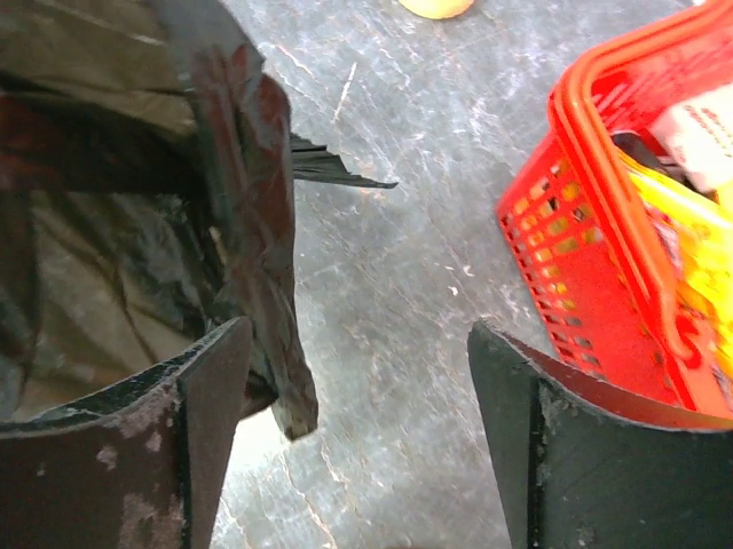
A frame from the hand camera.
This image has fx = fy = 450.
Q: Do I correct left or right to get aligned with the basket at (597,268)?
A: My answer: right.
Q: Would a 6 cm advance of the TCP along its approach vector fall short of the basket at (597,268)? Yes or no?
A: Yes.
